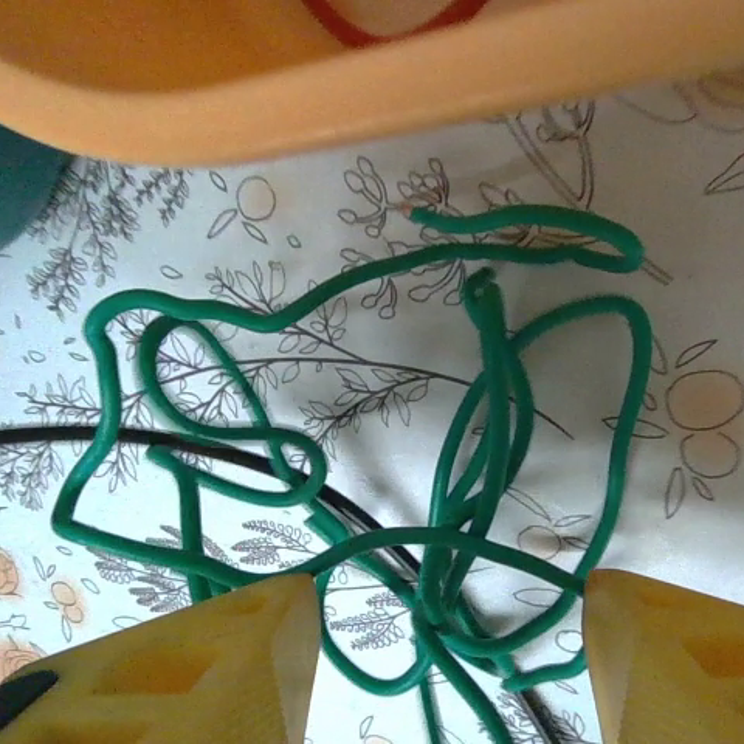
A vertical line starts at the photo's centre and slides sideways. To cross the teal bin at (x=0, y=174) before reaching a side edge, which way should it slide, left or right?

left

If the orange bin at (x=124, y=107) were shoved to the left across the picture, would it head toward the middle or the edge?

the edge

